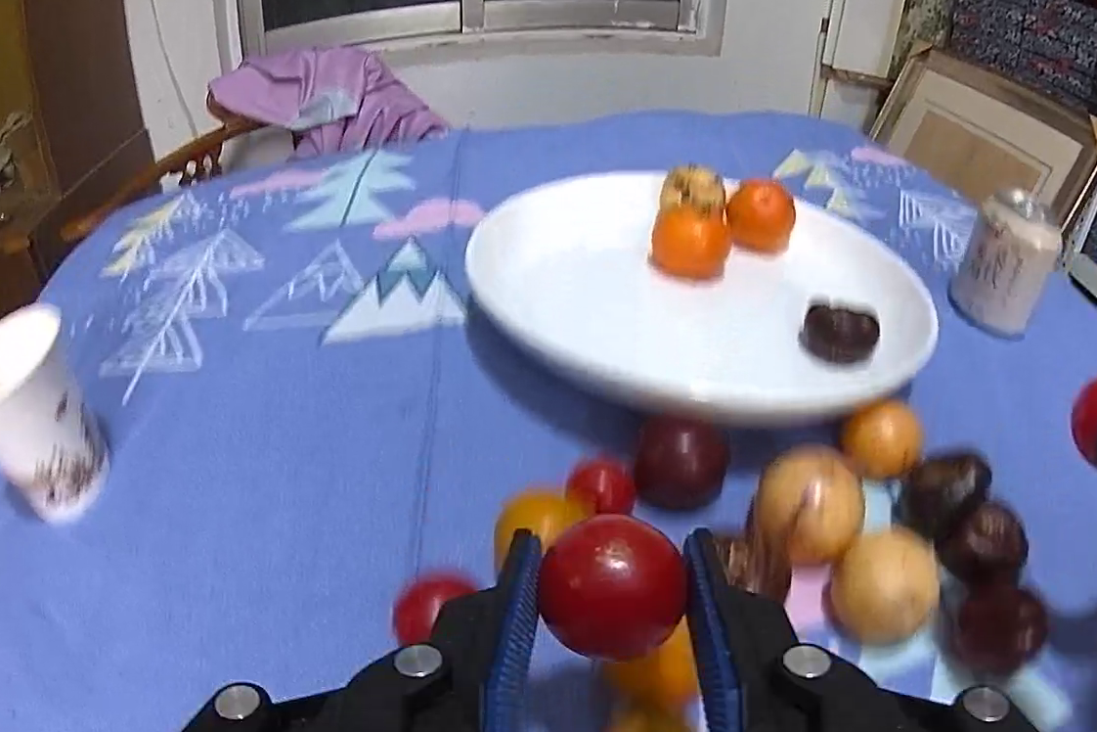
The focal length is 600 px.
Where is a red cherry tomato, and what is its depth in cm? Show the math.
Location: (599, 481)
Edge pixels: (566, 485), (635, 485)
Size in the image = 635 - 566 = 69 px
Real size ≈ 2.5 cm
Distance = focal length × real size / size in the image = 600 × 2.5 / 69 = 21.7 cm
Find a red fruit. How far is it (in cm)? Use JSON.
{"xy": [1001, 622], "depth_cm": 16.5}
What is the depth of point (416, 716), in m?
0.069
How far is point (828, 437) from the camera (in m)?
0.272
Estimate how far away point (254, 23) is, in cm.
102.9
